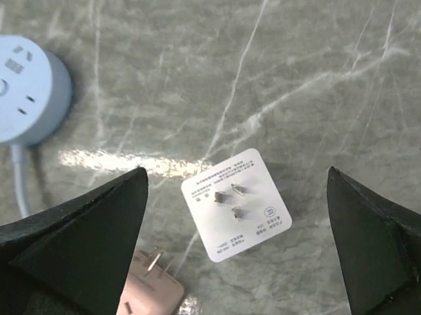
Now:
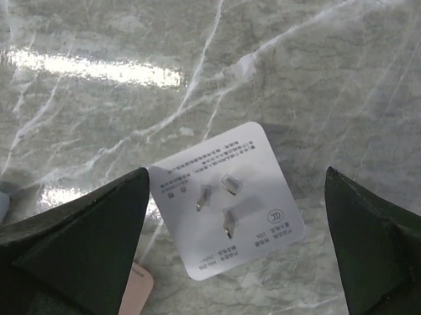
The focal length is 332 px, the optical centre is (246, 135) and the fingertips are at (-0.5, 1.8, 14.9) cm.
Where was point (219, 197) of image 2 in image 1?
[231, 200]
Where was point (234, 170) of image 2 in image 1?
[241, 181]
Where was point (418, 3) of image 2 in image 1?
[372, 74]
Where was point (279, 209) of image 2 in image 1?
[272, 207]
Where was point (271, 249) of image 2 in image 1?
[267, 237]
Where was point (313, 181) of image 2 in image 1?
[307, 206]
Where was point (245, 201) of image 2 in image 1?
[249, 201]
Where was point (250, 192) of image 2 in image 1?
[252, 195]
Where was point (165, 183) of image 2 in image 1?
[194, 191]
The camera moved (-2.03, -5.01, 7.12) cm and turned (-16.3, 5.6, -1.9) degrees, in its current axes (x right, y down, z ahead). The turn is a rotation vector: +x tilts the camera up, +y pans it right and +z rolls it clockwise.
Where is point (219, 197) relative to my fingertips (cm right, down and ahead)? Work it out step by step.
In image 1: (231, 200)
Lens distortion: small
Without the rotation = (231, 200) rotated by (16.3, -5.6, 1.9) degrees = (198, 104)
Shift in y = 104 − 197 = -93 px
Pixels from centre = 104 − 135 = -31 px
Depth = (focal length × move down − pixels from centre × move ahead) / shift = (332 × (-5.01) − (-31) × 7.12) / (-93) = (-1663.32 − (-220.72)) / (-93) = -1442.6 / (-93) = 15.5 cm
Right of the camera = (x − centre x) × depth / focal length = (219 − 246) × 15.5 / 332 = -1.3 cm
Down from the camera = (y − centre y) × depth / focal length = (197 − 135) × 15.5 / 332 = 2.9 cm
From the fingertips = (right, down, depth) − fingertips = (-1.3, 2.9, 15.5) − (-0.5, 1.8, 14.9) = (-0.8, 1.1, 0.6) cm
If I closed now, would that point be between the fingertips? maybe
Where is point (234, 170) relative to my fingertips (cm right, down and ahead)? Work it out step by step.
In image 1: (241, 181)
Lens distortion: small
Without the rotation = (241, 181) rotated by (16.3, -5.6, 1.9) degrees = (208, 85)
Shift in y = 85 − 170 = -85 px
Pixels from centre = 85 − 135 = -50 px
Depth = (focal length × move down − pixels from centre × move ahead) / shift = (332 × (-5.01) − (-50) × 7.12) / (-85) = (-1663.32 − (-356)) / (-85) = -1307.32 / (-85) = 15.4 cm
Right of the camera = (x − centre x) × depth / focal length = (234 − 246) × 15.4 / 332 = -0.6 cm
Down from the camera = (y − centre y) × depth / focal length = (170 − 135) × 15.4 / 332 = 1.6 cm
From the fingertips = (right, down, depth) − fingertips = (-0.6, 1.6, 15.4) − (-0.5, 1.8, 14.9) = (-0.1, -0.2, 0.5) cm
If I closed now, would that point be between the fingertips? yes
